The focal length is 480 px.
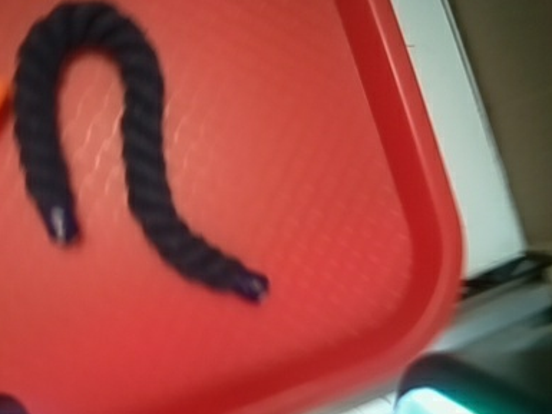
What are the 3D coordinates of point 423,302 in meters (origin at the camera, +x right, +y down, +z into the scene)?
(0.066, 0.042, 0.212)

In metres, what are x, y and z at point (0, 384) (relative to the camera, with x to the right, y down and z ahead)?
(-0.114, 0.073, 0.178)

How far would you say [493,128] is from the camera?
0.807 ft

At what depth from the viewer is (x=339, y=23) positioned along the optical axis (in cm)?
22.9

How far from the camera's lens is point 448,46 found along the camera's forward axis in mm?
247

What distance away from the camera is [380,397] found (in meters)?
0.220

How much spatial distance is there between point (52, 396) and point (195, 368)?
62mm

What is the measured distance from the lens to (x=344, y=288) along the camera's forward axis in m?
0.217

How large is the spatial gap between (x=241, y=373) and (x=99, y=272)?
0.248ft

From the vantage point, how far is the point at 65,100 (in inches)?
7.63

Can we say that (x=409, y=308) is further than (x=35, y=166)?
Yes

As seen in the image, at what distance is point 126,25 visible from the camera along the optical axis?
0.622ft

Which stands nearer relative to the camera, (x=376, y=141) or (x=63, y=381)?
(x=63, y=381)

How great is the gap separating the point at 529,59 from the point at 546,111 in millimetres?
24

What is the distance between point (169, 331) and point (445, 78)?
7.09 inches

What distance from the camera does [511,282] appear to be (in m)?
0.243

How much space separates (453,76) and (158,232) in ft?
0.541

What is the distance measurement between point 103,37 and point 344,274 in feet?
0.471

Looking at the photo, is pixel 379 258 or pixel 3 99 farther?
pixel 379 258

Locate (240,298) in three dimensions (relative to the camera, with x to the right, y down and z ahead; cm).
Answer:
(-1.5, 4.0, 20.5)

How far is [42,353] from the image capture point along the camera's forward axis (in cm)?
18.3
